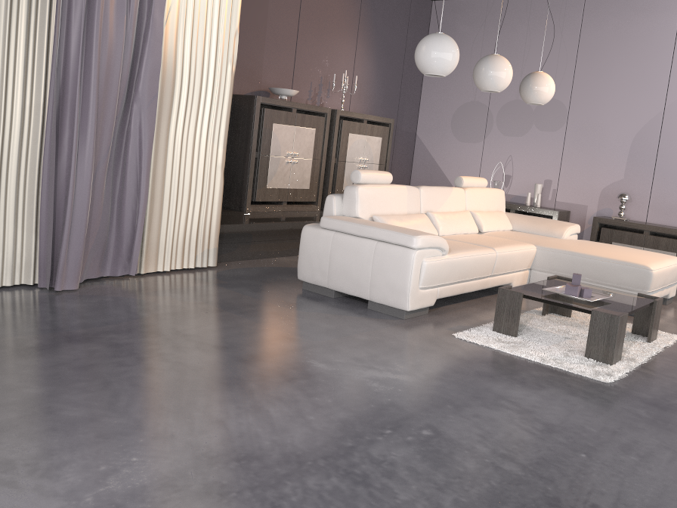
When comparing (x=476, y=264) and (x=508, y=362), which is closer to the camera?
(x=508, y=362)

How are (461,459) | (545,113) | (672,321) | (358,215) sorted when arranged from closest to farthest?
(461,459)
(358,215)
(672,321)
(545,113)

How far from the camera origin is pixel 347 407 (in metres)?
2.68

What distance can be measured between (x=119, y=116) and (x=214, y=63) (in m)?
0.89

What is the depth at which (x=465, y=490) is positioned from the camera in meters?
2.14

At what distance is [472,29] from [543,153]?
6.04 feet

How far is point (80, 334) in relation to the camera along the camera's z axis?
3172mm

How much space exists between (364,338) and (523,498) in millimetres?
1609

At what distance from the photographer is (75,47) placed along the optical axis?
3677mm

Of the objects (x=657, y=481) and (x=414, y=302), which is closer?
(x=657, y=481)

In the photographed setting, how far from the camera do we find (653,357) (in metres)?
3.96

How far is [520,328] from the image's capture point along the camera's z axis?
13.8ft

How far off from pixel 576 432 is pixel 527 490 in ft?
2.04

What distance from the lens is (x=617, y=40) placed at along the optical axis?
7.22 m

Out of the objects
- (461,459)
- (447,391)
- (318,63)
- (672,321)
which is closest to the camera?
(461,459)

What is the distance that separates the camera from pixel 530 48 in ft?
25.7

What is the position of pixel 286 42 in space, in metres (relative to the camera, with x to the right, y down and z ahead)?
(-0.53, -2.16, 6.72)

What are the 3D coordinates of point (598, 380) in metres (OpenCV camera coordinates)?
(1.29, 0.63, 3.40)

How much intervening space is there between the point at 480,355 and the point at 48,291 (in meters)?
2.46

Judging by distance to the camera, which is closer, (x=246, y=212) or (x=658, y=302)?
(x=658, y=302)

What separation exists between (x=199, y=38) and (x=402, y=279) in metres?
2.15

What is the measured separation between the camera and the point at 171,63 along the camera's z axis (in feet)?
14.3

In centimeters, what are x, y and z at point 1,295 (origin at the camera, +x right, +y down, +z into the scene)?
(-185, 23, 366)
